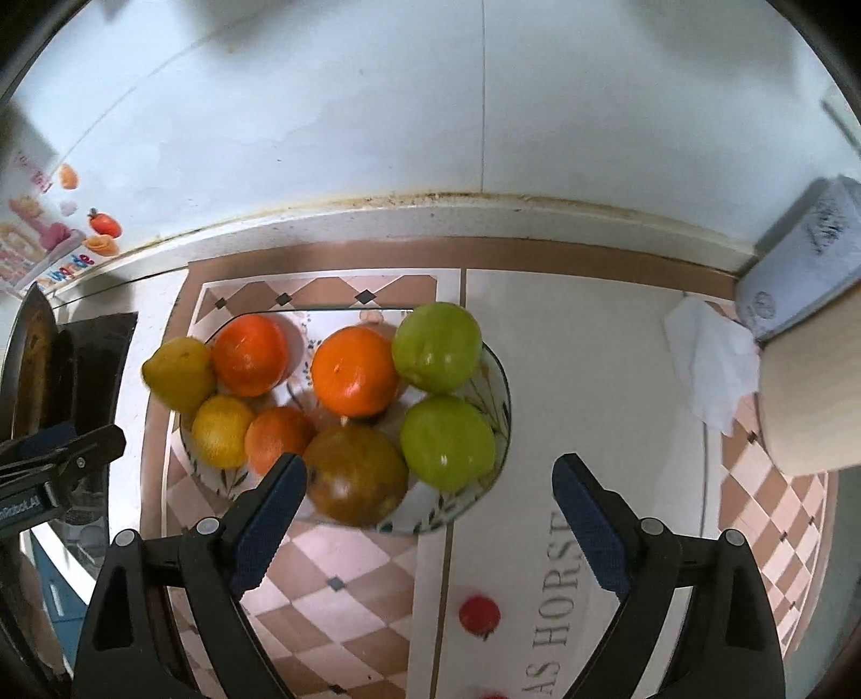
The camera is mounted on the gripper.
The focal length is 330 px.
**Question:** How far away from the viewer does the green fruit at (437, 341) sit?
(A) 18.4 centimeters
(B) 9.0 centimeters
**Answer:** A

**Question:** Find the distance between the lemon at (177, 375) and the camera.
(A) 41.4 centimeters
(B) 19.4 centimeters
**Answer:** B

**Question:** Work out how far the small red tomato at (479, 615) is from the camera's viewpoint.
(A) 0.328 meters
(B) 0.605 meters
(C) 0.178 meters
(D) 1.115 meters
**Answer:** C

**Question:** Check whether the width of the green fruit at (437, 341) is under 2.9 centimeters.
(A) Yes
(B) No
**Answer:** B

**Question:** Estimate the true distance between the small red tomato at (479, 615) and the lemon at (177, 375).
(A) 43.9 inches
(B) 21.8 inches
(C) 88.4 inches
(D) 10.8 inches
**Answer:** D

